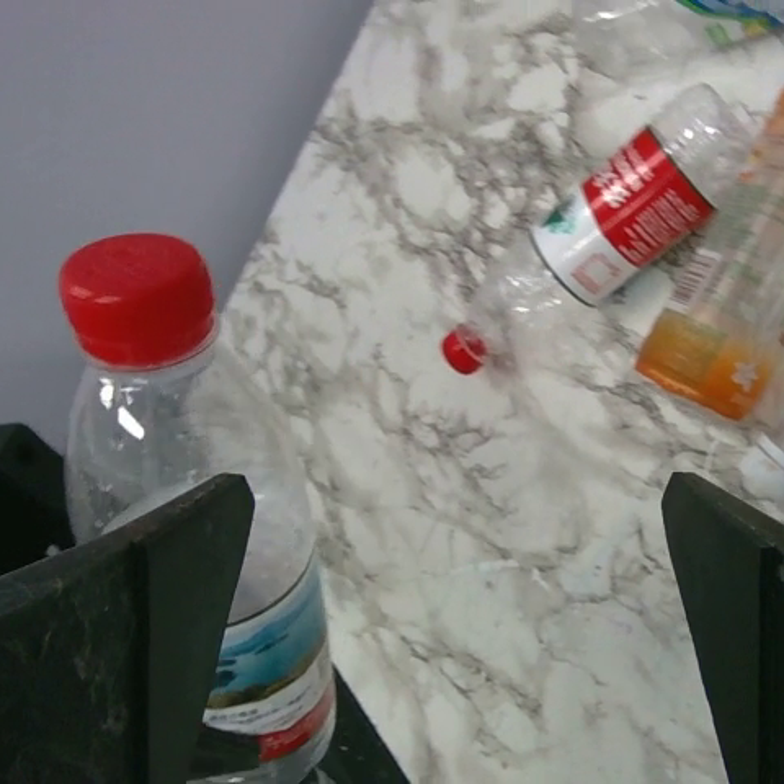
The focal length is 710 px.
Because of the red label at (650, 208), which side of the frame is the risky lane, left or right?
right

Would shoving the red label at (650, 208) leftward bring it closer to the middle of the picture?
yes

